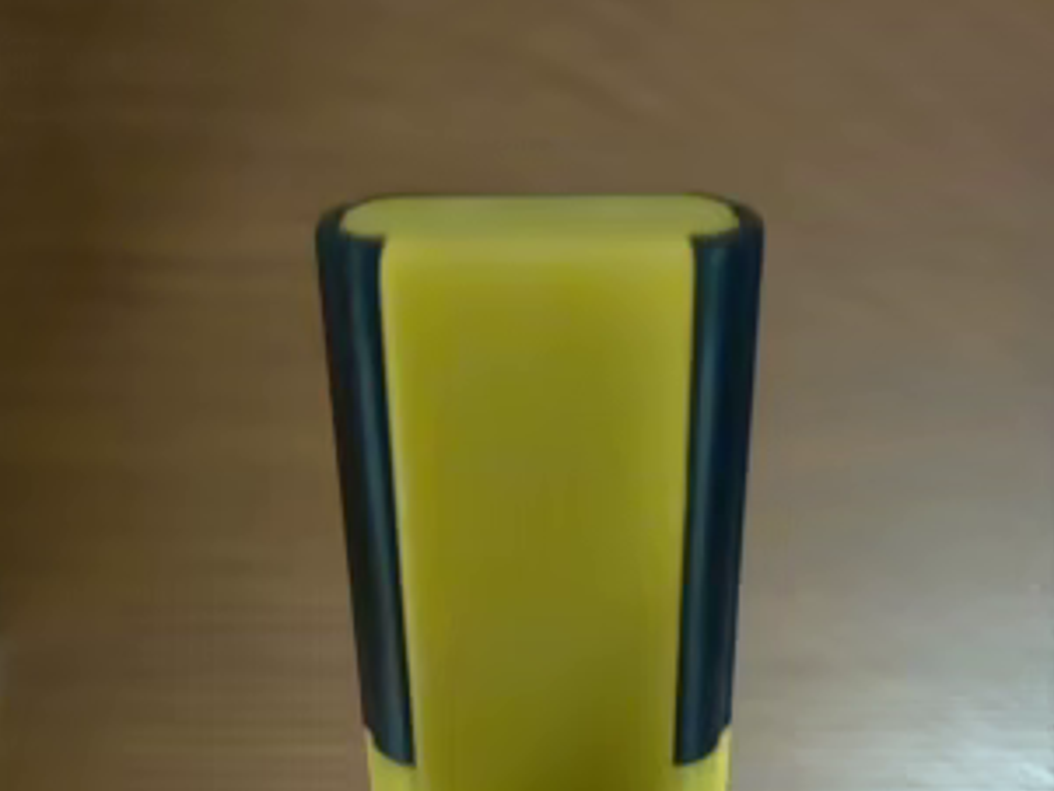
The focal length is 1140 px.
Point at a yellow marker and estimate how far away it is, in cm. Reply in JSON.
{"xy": [544, 316], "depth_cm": 6.3}
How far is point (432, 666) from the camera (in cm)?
7.2
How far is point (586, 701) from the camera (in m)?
0.072
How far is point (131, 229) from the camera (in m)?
0.229
